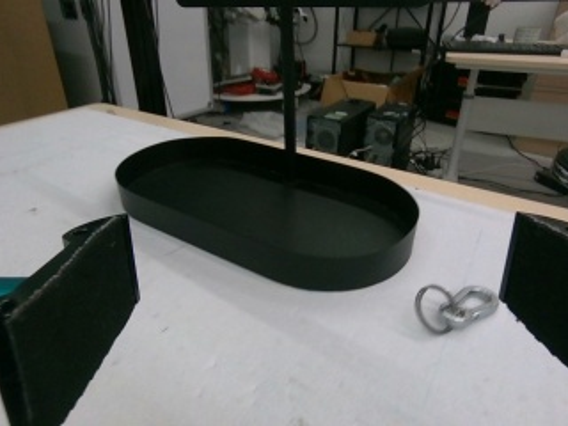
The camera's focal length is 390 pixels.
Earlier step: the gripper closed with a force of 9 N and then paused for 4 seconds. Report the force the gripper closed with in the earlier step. 9 N
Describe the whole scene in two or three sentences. A black, rounded tray with a vertical post sits on a white-covered table, with a small metal ring and link nearby and dark gripper fingers at both sides of the view. Behind the table is a cluttered workspace with a cardboard box, black equipment, cables and another table.
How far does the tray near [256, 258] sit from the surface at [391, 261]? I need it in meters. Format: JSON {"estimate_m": 0.09}
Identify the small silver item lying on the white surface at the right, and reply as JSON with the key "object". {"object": "metal ring attached to a metal link"}
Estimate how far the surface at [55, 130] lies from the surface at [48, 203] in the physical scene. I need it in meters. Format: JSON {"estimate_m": 0.27}
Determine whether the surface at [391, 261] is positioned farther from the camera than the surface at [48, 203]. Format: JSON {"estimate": false}
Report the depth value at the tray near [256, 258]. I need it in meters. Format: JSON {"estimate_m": 0.28}
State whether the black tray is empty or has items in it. The black tray looks empty.
